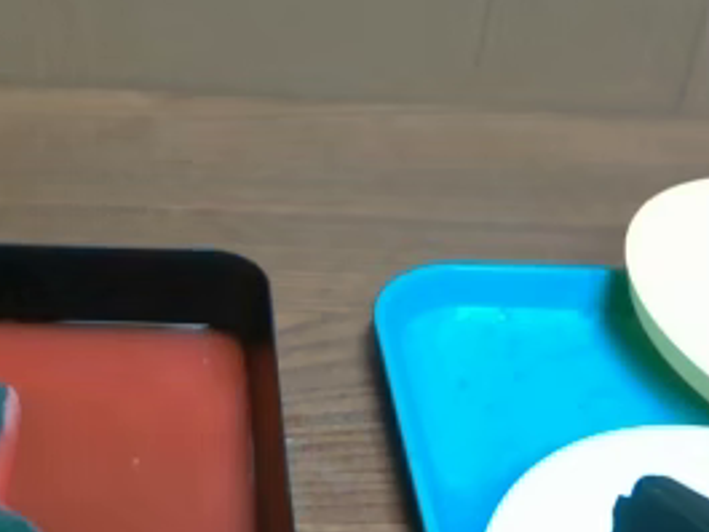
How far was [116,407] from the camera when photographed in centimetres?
32.8

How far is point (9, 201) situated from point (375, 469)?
0.26 m

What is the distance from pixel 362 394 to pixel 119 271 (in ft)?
0.36

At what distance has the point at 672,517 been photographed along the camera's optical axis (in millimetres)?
94

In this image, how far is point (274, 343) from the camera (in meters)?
0.33

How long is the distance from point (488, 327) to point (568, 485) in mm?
110

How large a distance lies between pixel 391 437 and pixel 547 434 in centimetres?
5.9

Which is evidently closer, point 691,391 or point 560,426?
point 560,426

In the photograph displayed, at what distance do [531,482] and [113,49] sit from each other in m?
0.43

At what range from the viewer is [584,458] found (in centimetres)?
31.3

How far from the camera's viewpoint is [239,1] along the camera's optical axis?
0.58 meters

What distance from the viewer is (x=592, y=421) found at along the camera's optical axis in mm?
364

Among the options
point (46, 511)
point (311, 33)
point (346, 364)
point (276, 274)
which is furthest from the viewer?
point (311, 33)

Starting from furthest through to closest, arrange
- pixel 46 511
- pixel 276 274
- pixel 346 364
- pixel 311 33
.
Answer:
pixel 311 33
pixel 276 274
pixel 346 364
pixel 46 511

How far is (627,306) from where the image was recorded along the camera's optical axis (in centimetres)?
43.0

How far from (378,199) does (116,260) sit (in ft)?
0.63

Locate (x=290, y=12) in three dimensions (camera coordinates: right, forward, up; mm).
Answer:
(-44, 589, 174)

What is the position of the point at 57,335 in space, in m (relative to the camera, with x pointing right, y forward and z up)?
(-0.126, 0.356, -0.030)

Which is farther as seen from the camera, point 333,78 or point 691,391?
point 333,78

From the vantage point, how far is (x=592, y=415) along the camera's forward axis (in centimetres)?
36.6

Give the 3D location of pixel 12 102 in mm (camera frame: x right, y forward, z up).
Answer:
(-233, 558, 111)

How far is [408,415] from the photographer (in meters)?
0.34

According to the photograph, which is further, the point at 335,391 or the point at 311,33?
the point at 311,33
